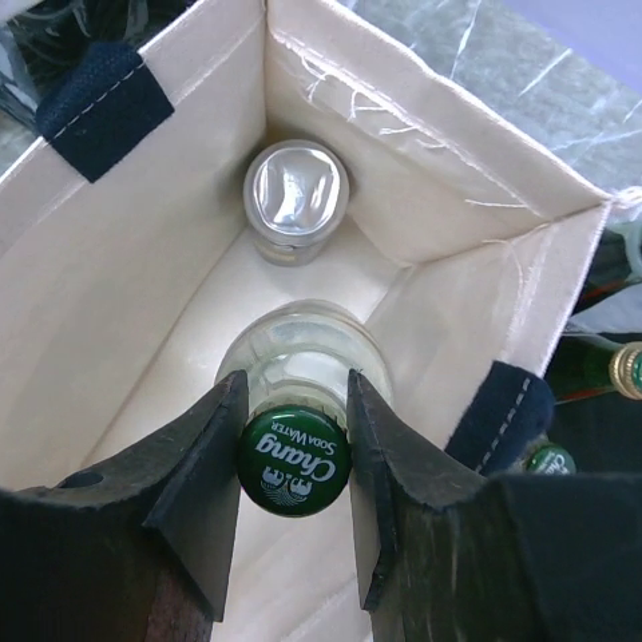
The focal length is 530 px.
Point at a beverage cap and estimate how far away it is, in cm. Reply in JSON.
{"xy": [312, 455], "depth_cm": 8.7}
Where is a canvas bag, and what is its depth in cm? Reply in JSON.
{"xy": [80, 308], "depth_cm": 24.5}
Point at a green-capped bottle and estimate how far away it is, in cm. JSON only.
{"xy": [589, 367], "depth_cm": 28.8}
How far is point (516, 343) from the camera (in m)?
0.18
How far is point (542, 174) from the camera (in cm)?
17.2
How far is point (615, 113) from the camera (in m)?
0.46
